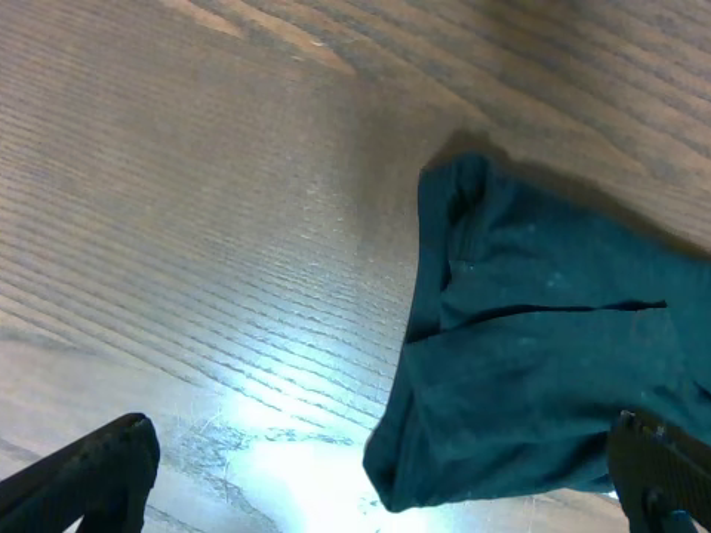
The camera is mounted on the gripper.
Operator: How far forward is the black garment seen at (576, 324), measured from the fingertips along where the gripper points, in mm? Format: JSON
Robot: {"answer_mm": 139}
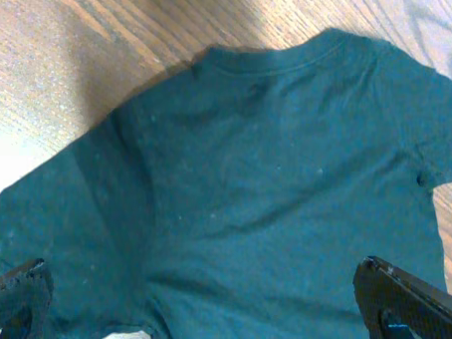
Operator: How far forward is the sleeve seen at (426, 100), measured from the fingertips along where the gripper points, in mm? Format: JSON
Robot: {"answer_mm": 330}
